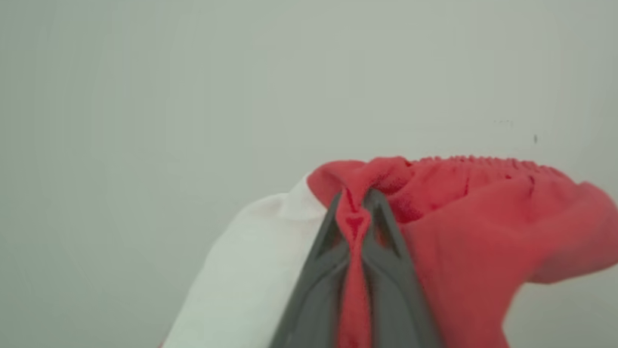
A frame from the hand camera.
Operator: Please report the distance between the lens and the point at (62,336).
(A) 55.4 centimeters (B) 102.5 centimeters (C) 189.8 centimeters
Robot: A
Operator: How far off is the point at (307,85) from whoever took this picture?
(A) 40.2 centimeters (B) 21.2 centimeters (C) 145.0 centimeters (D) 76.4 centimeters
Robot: A
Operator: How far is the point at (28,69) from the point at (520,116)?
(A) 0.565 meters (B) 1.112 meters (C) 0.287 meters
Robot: A
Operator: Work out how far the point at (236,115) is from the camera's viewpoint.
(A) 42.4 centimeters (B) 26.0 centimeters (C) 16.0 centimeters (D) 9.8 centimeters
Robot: A
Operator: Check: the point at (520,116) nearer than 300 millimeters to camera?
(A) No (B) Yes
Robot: A
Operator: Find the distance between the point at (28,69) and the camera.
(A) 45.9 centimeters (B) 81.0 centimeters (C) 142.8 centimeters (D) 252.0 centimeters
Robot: A
